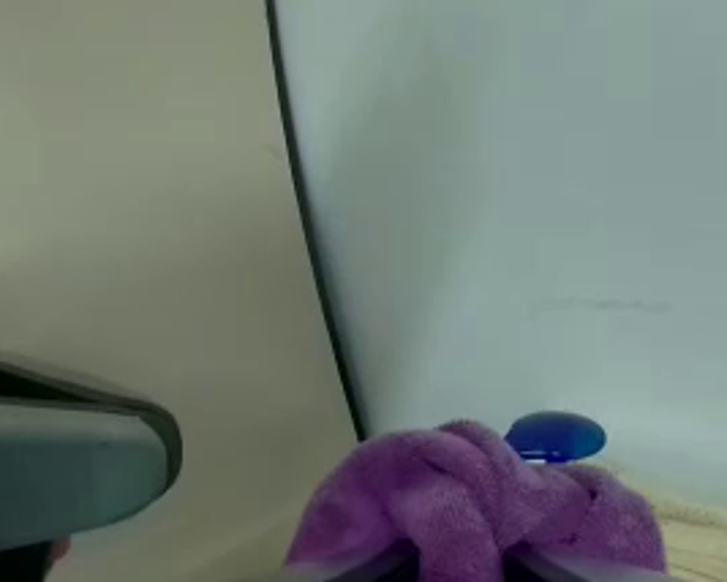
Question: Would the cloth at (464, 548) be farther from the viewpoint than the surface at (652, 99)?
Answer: No.

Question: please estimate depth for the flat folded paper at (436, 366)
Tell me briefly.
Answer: I can't spot any flat folded paper.

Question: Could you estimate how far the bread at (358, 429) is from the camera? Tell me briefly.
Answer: I'd need a view that shows the bread, and this one doesn't.

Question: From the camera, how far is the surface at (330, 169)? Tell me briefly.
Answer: Along the camera's viewing axis, the surface at (330, 169) is 23.2 in out.

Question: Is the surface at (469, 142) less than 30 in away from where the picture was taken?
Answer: Yes.

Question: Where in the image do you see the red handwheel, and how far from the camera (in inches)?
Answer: This photo doesn't show any red handwheel.

